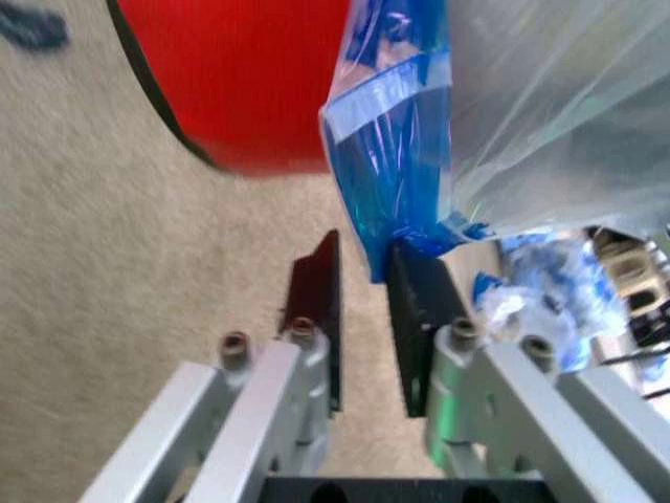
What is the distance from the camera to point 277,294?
46.9 centimetres

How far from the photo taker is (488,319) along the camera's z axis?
86.9 cm

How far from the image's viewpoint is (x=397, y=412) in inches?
22.15

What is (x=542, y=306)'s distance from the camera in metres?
0.843

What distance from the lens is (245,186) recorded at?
48.3 centimetres

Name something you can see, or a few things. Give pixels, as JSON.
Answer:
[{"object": "trash bin", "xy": [250, 84]}]
